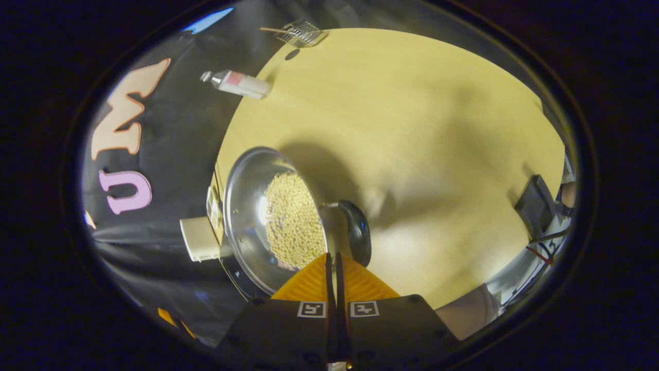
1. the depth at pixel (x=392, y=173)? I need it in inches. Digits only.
7.2
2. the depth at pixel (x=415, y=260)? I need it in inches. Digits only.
6.4
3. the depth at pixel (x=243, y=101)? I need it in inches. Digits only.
16.9
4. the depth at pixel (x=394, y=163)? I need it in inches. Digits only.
7.1
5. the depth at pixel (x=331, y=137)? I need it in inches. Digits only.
9.0
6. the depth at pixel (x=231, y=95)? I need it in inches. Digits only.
15.6
